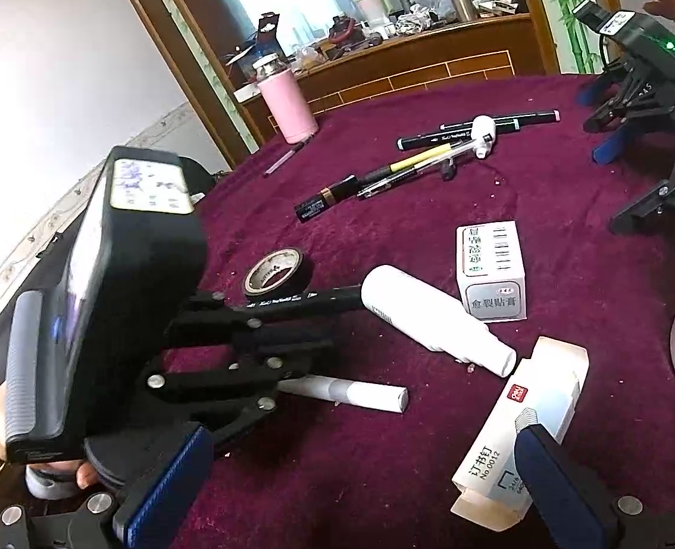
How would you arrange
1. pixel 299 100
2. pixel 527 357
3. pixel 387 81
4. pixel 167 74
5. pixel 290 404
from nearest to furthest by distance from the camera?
pixel 527 357
pixel 290 404
pixel 299 100
pixel 387 81
pixel 167 74

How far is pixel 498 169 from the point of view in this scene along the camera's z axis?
1.009 ft

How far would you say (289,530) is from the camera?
144 millimetres

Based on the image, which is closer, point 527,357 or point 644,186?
point 527,357

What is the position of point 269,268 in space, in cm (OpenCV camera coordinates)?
(-6.1, -0.6, 32.2)

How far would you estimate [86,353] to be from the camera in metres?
0.084

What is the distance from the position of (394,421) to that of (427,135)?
1.136 ft

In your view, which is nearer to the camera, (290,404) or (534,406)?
(534,406)

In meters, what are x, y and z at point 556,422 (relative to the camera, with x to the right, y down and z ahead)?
(0.087, 0.057, 0.118)

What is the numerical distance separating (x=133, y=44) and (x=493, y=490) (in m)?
2.099

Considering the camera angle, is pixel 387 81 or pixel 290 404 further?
pixel 387 81

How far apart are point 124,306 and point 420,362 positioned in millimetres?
152

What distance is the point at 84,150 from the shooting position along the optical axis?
1.312 metres

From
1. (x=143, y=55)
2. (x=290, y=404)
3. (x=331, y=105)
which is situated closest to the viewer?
(x=290, y=404)

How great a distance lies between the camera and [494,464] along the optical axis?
117 mm

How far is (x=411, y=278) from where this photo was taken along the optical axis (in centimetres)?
20.5

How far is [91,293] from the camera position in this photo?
0.253 feet

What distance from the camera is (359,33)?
3.704 feet

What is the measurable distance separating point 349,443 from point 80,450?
0.128 meters

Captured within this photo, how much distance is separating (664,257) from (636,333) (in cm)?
6.9

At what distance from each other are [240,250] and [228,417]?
278 mm

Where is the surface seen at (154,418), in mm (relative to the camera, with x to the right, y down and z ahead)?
(-74, 55, 124)

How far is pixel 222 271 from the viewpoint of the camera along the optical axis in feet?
1.254
